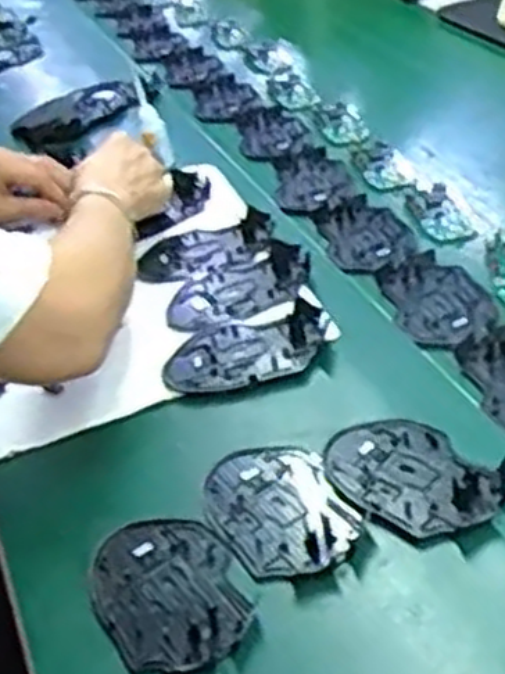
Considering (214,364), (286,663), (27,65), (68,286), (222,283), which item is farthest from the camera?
(27,65)

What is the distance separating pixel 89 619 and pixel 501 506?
0.755ft

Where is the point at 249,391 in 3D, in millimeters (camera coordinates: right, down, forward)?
(-2, 37, 676)

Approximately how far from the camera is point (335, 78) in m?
1.543

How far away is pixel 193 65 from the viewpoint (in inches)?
46.12

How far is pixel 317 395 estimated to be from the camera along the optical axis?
65.5 cm

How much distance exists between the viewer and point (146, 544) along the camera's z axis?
22.72 inches

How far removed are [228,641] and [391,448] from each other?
154mm

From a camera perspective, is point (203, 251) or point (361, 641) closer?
point (361, 641)

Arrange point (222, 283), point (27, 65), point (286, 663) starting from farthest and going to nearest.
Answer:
point (27, 65) > point (222, 283) > point (286, 663)

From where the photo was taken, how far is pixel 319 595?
0.535 metres

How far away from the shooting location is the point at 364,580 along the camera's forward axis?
0.541 meters

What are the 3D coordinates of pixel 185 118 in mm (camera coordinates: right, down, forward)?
(-70, -227, 1029)

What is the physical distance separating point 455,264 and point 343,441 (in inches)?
8.97

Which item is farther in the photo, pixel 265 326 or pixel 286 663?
pixel 265 326

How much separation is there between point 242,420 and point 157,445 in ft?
0.184

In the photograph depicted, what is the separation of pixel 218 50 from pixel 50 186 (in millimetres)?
371

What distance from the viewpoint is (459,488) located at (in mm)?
557

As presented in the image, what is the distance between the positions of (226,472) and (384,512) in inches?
4.17

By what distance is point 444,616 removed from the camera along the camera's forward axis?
0.509 metres

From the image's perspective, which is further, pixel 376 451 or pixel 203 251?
pixel 203 251

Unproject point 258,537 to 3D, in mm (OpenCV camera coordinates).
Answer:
(4, 114, 572)

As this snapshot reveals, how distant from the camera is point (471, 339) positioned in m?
0.684
